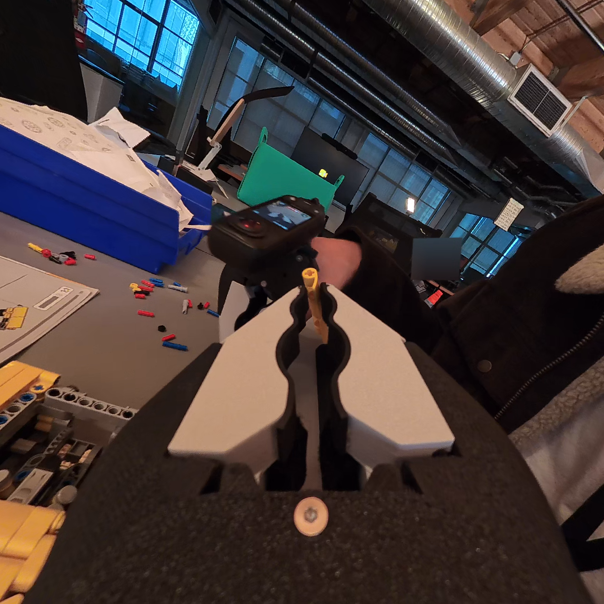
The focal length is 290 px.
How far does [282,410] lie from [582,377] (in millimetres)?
299

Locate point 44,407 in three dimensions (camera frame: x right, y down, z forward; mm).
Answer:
(-147, 61, 173)

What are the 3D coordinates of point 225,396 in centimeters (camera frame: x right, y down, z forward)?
(-2.0, 2.5, 7.7)

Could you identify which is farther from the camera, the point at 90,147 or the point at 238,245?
the point at 90,147

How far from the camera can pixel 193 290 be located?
0.441 m

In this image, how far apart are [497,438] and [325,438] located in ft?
0.837

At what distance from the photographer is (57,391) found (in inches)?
6.92

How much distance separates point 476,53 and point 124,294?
3.972m

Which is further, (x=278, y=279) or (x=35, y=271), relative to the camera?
(x=35, y=271)

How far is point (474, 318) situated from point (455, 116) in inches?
225.74

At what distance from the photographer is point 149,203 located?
378 millimetres

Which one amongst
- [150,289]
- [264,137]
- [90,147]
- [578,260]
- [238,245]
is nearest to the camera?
[238,245]

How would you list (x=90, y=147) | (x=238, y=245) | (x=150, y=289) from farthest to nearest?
(x=90, y=147), (x=150, y=289), (x=238, y=245)

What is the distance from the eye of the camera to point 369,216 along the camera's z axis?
1354 millimetres

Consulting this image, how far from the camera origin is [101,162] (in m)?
0.413

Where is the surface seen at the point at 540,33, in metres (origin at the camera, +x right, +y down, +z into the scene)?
(2.594, -2.897, 3.120)

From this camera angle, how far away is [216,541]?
0.150 ft

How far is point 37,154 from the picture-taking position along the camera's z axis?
1.154 feet

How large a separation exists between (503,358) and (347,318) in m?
0.292

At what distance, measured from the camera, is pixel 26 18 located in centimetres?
97.0

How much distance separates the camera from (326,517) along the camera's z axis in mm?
49

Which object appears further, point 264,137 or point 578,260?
point 264,137

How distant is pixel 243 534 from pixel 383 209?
1420 millimetres
